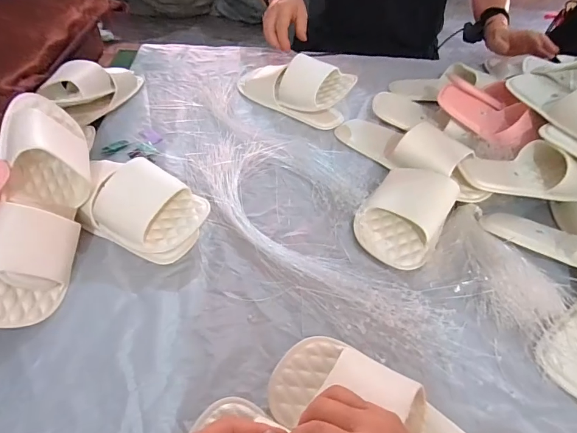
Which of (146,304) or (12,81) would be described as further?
(12,81)

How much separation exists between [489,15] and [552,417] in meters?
0.908

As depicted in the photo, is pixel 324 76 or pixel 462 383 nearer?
pixel 462 383

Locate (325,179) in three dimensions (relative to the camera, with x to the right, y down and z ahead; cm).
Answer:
(5.5, -5.5, 57.5)

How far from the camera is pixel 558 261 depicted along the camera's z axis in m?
0.456

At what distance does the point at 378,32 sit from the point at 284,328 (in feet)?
2.855

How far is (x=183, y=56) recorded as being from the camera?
852 millimetres

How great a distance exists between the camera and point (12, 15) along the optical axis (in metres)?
0.746

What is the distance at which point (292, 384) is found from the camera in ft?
1.199

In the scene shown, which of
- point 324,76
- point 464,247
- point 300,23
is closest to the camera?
point 464,247

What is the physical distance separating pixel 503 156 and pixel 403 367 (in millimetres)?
394

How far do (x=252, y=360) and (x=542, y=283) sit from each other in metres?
0.336

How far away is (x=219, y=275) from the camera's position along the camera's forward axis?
0.464 metres

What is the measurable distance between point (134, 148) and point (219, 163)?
5.74 inches

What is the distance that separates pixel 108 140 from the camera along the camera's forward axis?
2.038 feet

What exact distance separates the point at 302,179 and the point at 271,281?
190mm

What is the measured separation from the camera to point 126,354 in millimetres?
390

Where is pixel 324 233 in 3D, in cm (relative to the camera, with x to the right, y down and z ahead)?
(4.9, 2.2, 51.6)

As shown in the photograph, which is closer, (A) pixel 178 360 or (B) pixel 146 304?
(A) pixel 178 360

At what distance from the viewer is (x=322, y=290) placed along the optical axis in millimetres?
445

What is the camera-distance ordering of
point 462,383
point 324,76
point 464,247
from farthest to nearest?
point 324,76, point 464,247, point 462,383

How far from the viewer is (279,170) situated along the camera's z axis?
0.595 m

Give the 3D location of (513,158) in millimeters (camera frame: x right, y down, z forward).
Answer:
(352, -91, 602)
